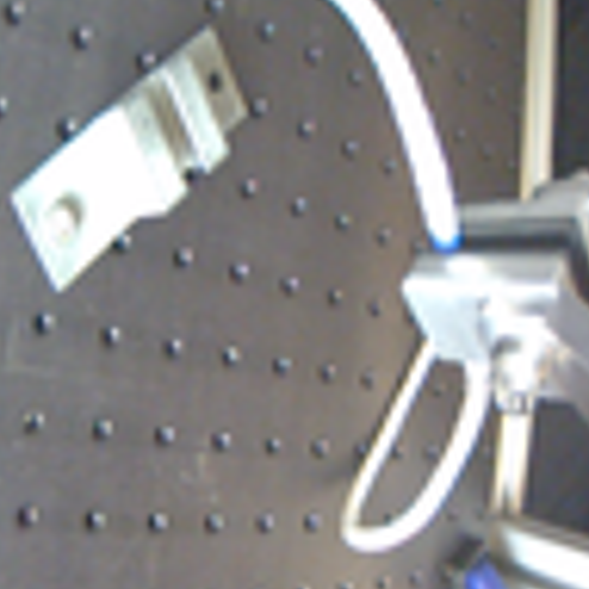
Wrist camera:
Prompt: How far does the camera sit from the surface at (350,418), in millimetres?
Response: 293

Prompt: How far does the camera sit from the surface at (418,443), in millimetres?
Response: 322

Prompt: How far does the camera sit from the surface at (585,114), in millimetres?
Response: 478

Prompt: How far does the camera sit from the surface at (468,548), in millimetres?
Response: 346

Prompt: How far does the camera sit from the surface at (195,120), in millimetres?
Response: 212

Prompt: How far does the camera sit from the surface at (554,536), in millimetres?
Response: 347

